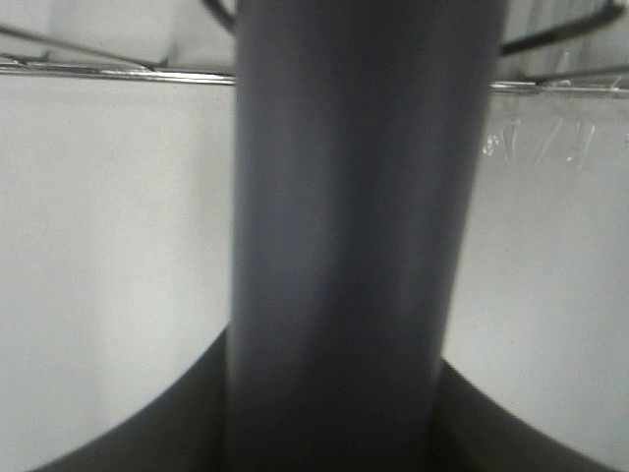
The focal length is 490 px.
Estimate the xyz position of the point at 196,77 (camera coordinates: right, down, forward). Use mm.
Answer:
(-37, -44, 154)

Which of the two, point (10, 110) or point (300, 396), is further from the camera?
point (10, 110)

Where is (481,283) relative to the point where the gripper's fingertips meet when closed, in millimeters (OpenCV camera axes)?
(58, -9, 52)

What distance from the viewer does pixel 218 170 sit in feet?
0.536

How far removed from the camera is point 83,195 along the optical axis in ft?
0.550

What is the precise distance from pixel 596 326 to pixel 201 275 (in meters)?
0.141

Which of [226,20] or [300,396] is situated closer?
[300,396]

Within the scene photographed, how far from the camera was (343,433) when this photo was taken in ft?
0.235

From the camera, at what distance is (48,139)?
16.2 cm

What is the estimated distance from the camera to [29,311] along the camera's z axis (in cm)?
18.2

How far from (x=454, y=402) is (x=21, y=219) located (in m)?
0.157

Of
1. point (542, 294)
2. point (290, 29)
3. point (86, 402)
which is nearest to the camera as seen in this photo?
point (290, 29)

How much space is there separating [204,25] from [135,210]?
0.215ft

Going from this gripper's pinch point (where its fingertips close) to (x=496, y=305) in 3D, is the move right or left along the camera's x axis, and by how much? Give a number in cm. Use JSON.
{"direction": "right", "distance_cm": 6.4}

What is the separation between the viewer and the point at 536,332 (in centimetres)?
17.7

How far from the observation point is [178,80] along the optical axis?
155 mm

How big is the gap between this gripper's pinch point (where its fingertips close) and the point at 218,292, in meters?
0.067

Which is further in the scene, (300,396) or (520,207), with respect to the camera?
(520,207)

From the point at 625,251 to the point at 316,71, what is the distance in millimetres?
152

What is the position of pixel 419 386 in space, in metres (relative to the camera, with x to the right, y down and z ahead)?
(0.017, 0.028, 0.083)

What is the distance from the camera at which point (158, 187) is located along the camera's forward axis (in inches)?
6.53

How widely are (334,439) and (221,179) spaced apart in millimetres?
109

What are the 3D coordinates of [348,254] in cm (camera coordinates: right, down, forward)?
(0.4, 0.5, 6.5)

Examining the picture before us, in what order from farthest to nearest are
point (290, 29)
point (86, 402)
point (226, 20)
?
point (86, 402)
point (226, 20)
point (290, 29)

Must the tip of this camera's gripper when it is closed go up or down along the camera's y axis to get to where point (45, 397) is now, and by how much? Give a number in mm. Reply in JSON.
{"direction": "down", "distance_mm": 38}

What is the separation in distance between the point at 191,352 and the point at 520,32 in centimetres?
15.5

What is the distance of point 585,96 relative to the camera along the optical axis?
0.153 metres
